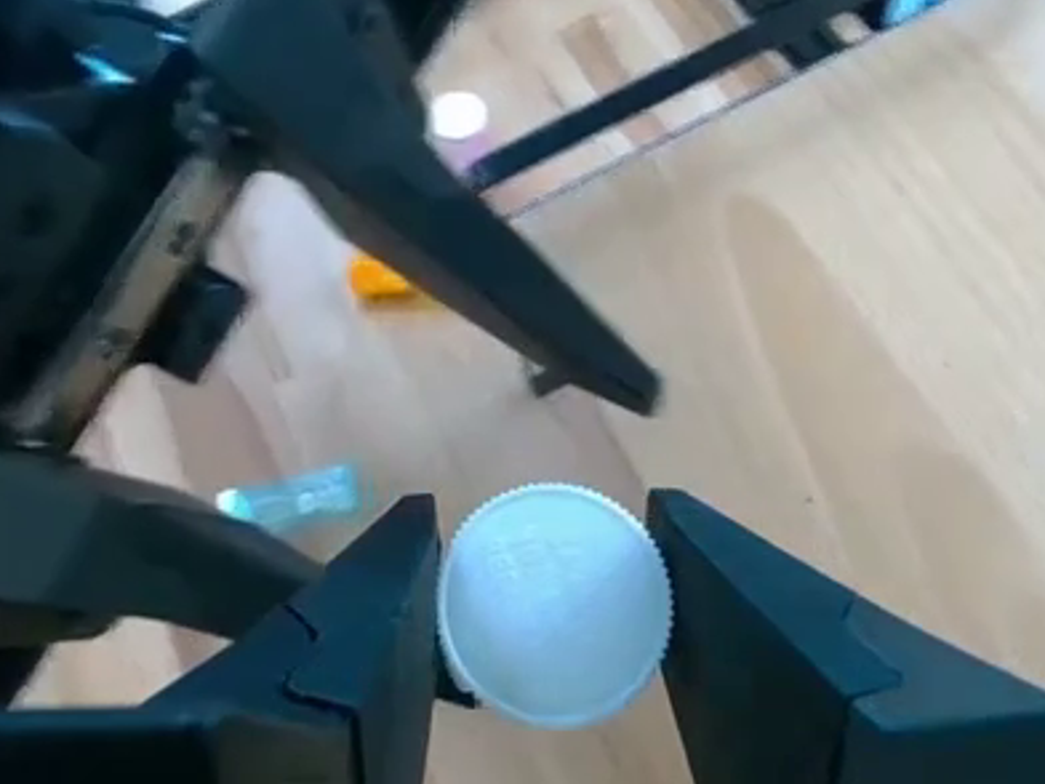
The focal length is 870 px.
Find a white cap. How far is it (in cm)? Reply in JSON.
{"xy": [550, 593], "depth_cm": 9.5}
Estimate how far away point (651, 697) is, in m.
0.352
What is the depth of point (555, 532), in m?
0.097
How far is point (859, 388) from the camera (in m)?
0.237
